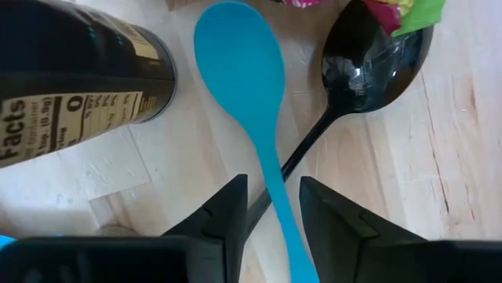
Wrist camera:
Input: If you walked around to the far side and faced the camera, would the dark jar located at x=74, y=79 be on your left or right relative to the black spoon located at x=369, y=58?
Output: Right
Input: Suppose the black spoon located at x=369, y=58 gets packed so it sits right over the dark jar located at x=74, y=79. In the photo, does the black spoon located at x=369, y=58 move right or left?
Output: Left
